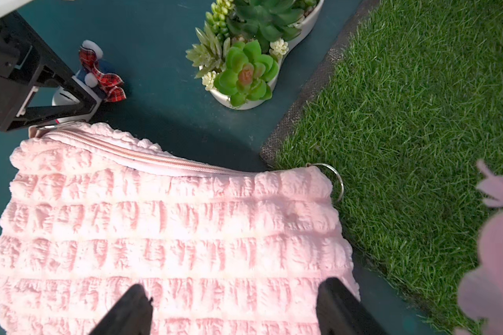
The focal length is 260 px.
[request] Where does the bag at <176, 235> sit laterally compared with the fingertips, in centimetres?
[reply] 4.4 centimetres to the left
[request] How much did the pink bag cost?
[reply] The photo doesn't show the bag's price, so I can't tell.
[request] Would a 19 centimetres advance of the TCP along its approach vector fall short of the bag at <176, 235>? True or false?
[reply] false
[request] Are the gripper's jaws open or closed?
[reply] Open
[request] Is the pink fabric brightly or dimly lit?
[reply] Brightly lit
